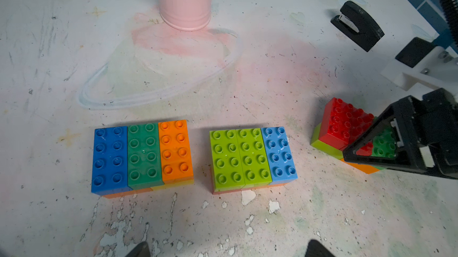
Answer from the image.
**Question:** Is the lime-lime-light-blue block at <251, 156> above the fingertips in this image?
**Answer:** Yes.

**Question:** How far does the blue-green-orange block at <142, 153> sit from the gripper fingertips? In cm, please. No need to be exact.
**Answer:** 14 centimeters.

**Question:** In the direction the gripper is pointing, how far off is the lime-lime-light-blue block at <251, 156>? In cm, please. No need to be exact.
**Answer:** 11 centimeters.

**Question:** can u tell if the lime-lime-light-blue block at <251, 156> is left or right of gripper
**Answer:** Right.

